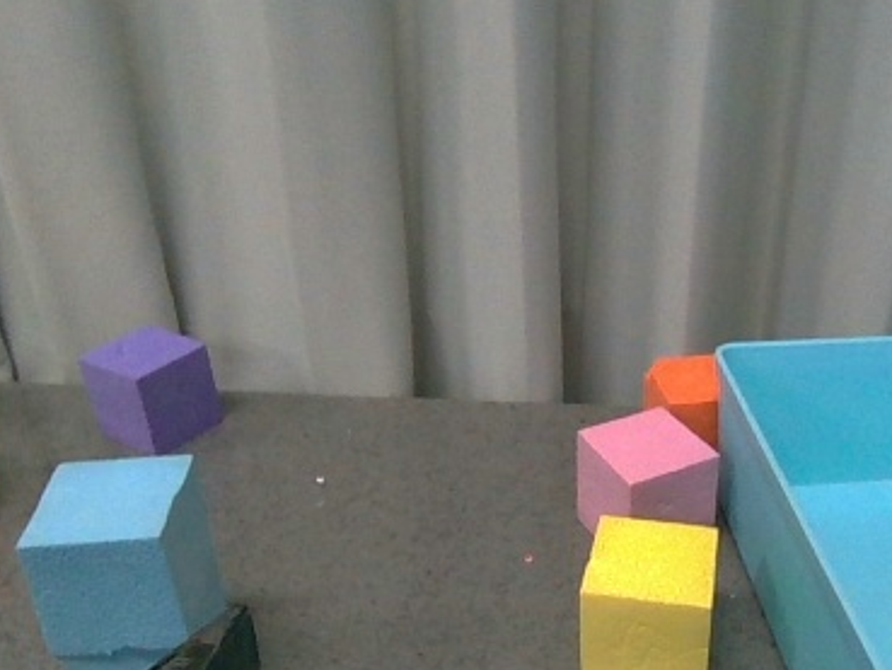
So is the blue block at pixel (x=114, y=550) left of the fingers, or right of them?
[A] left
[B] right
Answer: A
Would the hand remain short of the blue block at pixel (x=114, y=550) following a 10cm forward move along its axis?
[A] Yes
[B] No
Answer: A
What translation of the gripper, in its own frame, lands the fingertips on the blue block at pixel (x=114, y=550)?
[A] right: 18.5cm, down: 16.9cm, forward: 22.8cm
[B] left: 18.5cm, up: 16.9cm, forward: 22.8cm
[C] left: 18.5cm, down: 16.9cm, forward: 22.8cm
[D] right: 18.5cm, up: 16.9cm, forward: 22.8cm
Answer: C
